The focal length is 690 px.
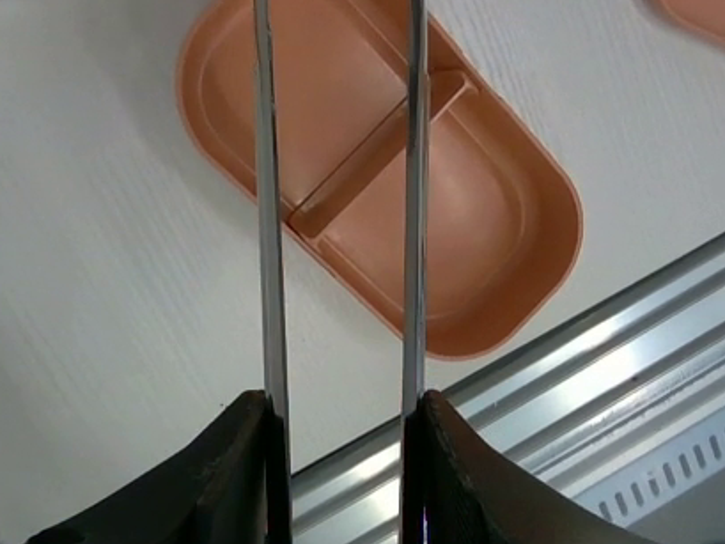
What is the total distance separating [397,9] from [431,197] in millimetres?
85

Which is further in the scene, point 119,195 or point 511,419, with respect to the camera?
point 511,419

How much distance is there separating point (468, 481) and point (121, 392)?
266 mm

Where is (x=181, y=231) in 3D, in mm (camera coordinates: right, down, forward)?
(-83, -18, 315)

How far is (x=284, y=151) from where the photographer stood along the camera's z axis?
0.315 meters

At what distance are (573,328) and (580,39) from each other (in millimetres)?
146

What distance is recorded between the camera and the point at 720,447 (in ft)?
1.355

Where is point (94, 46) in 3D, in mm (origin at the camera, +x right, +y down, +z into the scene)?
(-112, -94, 291)

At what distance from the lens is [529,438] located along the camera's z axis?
382mm

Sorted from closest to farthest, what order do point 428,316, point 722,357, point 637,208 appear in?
1. point 428,316
2. point 637,208
3. point 722,357

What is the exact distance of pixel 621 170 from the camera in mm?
362

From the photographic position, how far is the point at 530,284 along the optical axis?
1.088 feet

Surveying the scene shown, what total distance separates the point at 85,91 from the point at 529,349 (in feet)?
0.823

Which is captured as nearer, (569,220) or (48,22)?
(48,22)

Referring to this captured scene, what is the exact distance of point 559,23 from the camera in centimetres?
33.8

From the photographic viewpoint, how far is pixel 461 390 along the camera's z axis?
0.368 m

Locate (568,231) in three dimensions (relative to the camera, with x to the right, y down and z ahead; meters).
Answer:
(0.093, -0.018, 0.320)

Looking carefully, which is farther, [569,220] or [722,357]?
[722,357]

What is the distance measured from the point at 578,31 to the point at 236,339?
0.220 m

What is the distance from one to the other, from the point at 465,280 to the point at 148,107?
0.554 ft

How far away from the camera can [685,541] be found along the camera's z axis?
16.61 inches

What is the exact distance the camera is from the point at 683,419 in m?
0.403

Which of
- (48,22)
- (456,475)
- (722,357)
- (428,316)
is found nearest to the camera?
(456,475)
